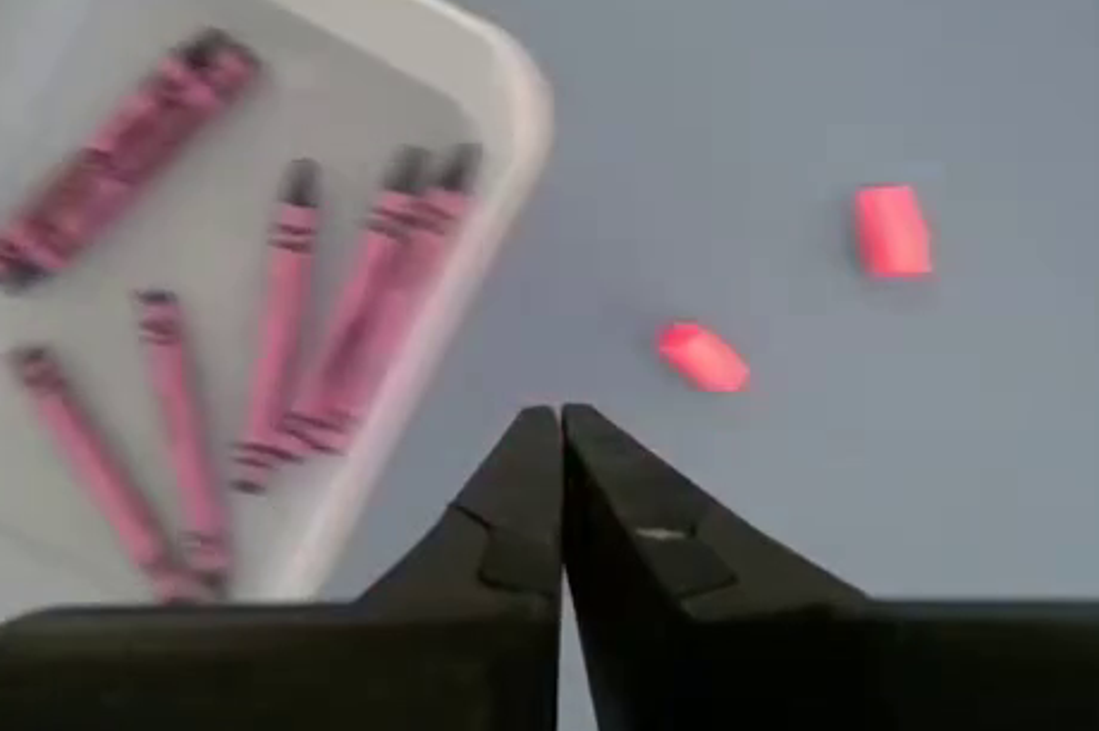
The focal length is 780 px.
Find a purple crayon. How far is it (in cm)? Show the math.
Position in the image: (261, 445)
Edge pixels: (259, 490), (298, 160)
Size in the image = √((298 - 259)² + (490 - 160)²) = 332 px
Actual size ≈ 9.1 cm
Depth = focal length × actual size / size in the image = 780 × 9.1 / 332 = 21.4 cm
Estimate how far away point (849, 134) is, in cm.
21.1
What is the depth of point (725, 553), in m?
0.07
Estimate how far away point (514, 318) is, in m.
0.22
